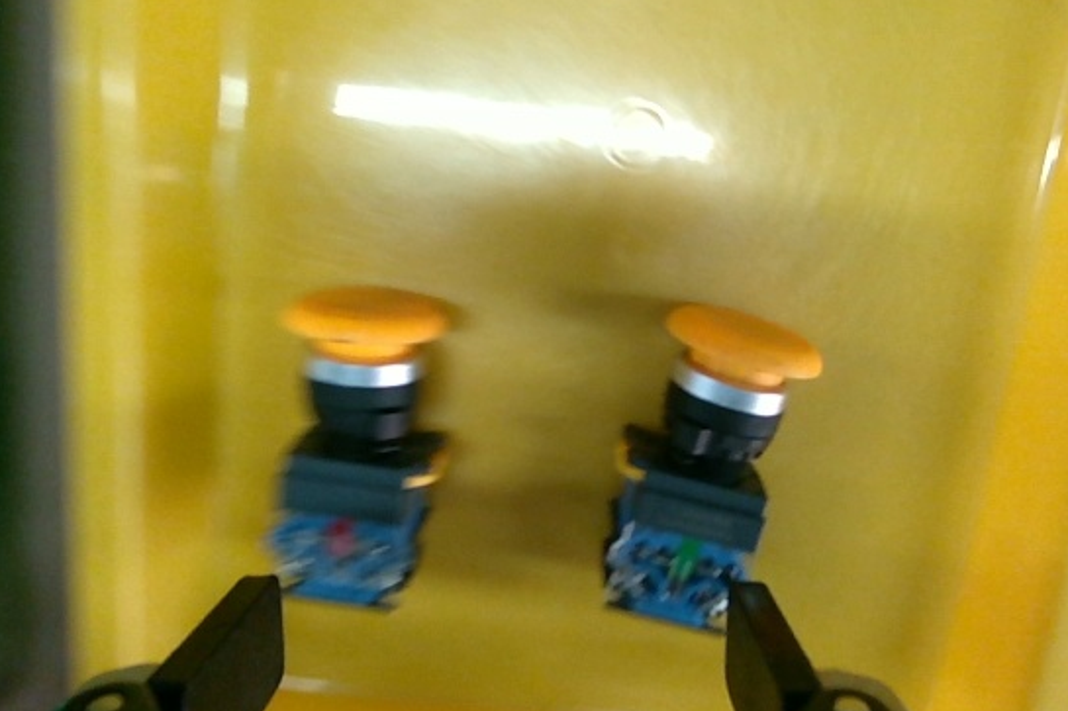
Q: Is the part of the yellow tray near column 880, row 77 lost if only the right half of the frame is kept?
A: No
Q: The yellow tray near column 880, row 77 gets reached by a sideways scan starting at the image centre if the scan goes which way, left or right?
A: Right
